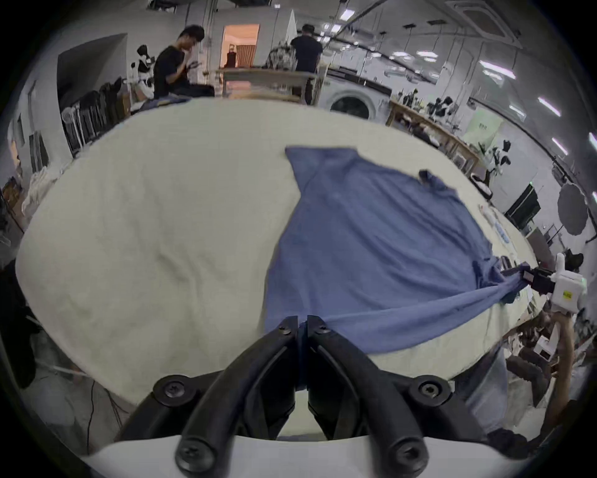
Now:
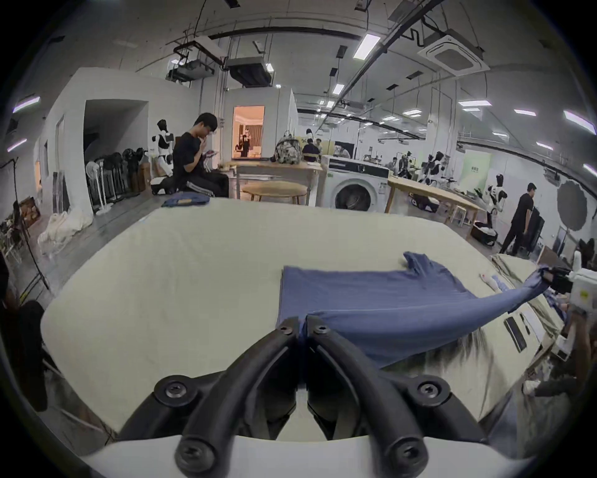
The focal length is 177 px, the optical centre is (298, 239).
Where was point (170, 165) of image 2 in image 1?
[151, 88]
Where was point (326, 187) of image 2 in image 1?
[320, 95]
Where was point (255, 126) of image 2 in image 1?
[248, 46]
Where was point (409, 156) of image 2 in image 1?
[416, 94]
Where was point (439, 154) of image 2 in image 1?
[449, 99]
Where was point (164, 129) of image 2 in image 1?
[145, 54]
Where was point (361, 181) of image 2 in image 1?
[361, 95]
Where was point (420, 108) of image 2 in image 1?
[437, 53]
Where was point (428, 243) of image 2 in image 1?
[427, 159]
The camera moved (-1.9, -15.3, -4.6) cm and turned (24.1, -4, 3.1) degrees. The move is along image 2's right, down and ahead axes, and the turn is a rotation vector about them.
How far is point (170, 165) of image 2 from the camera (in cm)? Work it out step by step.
In image 1: (151, 88)
Lens distortion: too large to triangulate
Estimated depth: about 281.6 cm
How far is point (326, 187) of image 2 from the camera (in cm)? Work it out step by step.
In image 1: (320, 95)
Lens distortion: too large to triangulate
Estimated depth: about 152.9 cm
